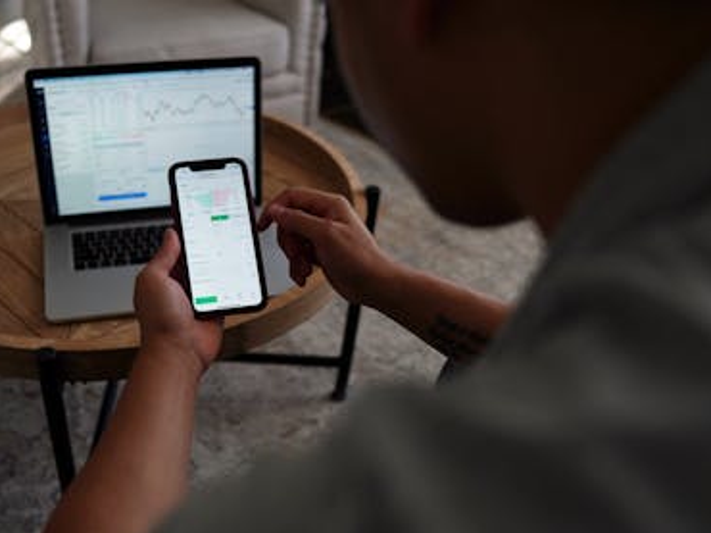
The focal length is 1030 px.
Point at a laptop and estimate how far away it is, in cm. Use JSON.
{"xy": [131, 168], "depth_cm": 129.6}
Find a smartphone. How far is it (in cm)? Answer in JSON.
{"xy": [218, 237], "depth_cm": 112.4}
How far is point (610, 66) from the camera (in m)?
0.59
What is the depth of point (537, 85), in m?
0.62
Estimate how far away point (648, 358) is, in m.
0.55
